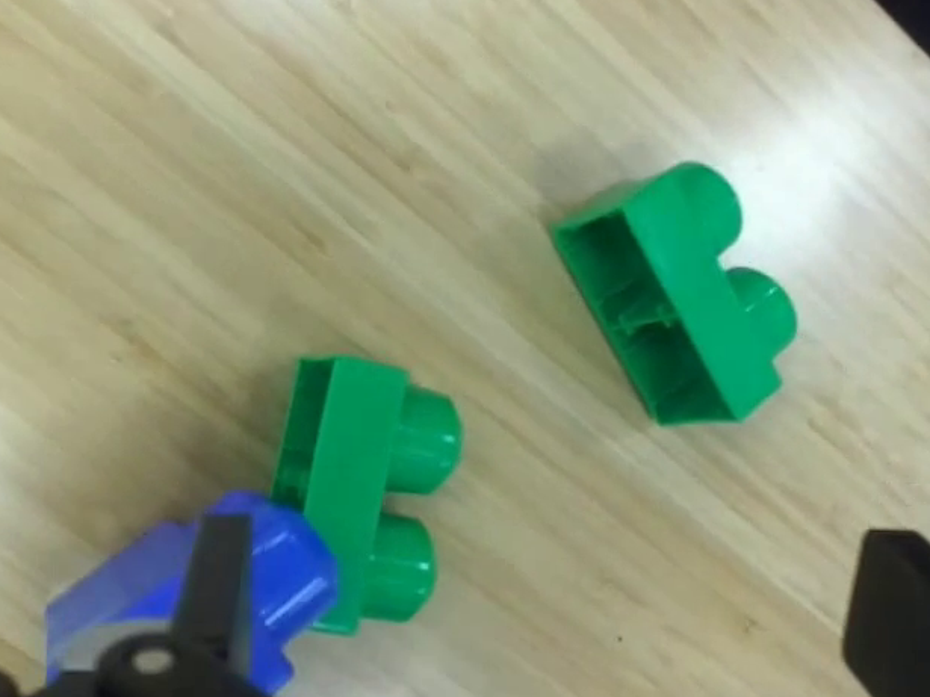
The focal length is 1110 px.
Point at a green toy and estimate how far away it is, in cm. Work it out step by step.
Pixel: (350, 480)
Opposite edges: (332, 632), (388, 364)
Size in pixels = sqrt((388 - 332)^2 + (632 - 364)^2) = 274 px
True size: about 6.0 cm
Depth = focal length * true size / size in pixels = 1110 * 6.0 / 274 = 24.3 cm
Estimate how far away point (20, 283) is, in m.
0.256
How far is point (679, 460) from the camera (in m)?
0.304
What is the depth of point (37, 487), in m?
0.260
